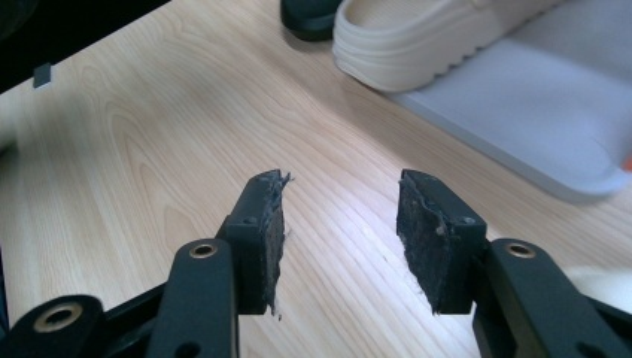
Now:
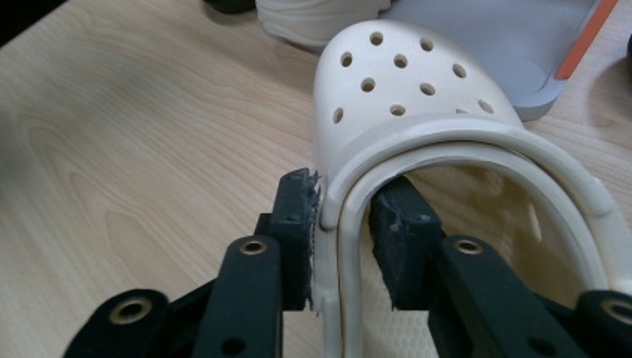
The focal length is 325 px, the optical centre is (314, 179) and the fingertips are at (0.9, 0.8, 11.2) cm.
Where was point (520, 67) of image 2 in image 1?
[584, 150]
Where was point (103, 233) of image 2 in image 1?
[160, 225]
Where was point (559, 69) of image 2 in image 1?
[625, 160]
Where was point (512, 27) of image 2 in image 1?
[582, 105]
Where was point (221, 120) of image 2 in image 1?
[281, 142]
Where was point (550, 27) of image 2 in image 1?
[628, 113]
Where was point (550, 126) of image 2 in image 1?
[607, 215]
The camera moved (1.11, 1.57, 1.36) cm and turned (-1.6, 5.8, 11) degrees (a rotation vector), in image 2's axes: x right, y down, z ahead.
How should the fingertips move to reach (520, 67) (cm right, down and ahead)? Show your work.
Match in image 1: (584, 150)
Lens distortion: small
Without the rotation = (584, 150) rotated by (1.6, -5.8, -11) degrees = (524, 99)
Parallax in y = 99 - 67 = 32 px
Pixels from centre = 99 - 179 = -80 px
Depth = (focal length * move down - pixels from centre * move ahead) / parallax = (325 * 1.57 - (-80) * 1.36) / 32 = (510.25 - (-108.8)) / 32 = 619.05 / 32 = 19.3 cm
Right of the camera ≈ 12.4 cm
Down from the camera ≈ -6.7 cm
Offset = (right, down, depth) - fingertips = (12.4, -6.7, 19.3) - (0.9, 0.8, 11.2) = (11.5, -7.5, 8.1) cm
If I closed now, would that point be between the fingertips? no
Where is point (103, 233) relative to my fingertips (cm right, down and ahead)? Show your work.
Match in image 1: (160, 225)
Lens distortion: small
Without the rotation = (160, 225) rotated by (1.6, -5.8, -11) degrees = (130, 251)
Parallax in x = 130 - 103 = 27 px
Pixels from centre = 130 - 314 = -184 px
Depth = (focal length * move right - pixels from centre * move ahead) / parallax = (325 * 1.11 - (-184) * 1.36) / 27 = (360.75 - (-250.24)) / 27 = 610.99 / 27 = 22.6 cm
Right of the camera = (x - centre x) * depth / focal length = (103 - 314) * 22.6 / 325 = -14.7 cm
Down from the camera = (y - centre y) * depth / focal length = (233 - 179) * 22.6 / 325 = 3.8 cm
Offset = (right, down, depth) - fingertips = (-14.7, 3.8, 22.6) - (0.9, 0.8, 11.2) = (-15.6, 3.0, 11.4) cm
If I closed now, would that point be between the fingertips? no
